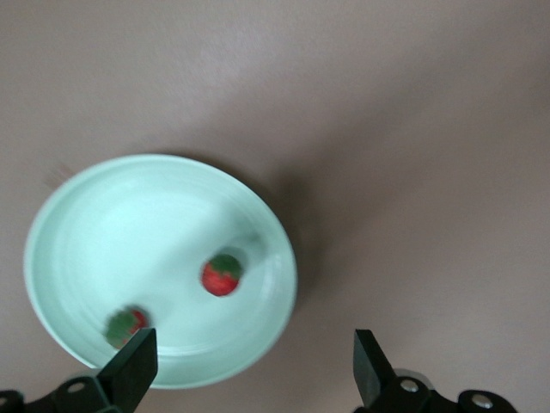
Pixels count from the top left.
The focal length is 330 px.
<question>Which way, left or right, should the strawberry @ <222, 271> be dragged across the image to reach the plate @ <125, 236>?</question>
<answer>Left</answer>
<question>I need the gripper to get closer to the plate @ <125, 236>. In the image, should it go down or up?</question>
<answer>Up</answer>
